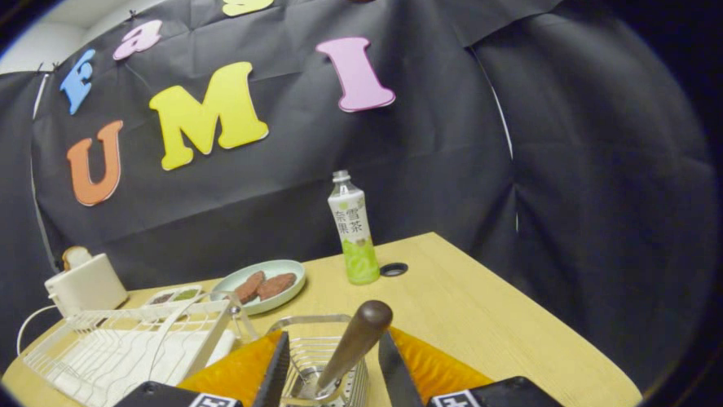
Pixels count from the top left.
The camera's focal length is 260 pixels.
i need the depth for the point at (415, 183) 28.4 in
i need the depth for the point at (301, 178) 26.4 in
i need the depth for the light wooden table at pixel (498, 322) 8.8 in
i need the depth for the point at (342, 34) 26.1 in
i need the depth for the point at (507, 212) 30.1 in
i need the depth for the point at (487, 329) 8.6 in
